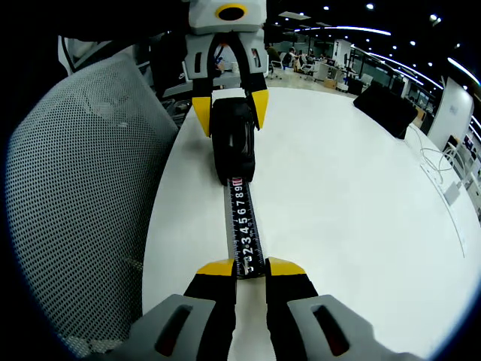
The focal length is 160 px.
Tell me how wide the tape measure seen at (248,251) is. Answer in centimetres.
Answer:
2.2
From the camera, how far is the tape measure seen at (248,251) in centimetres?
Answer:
12.6
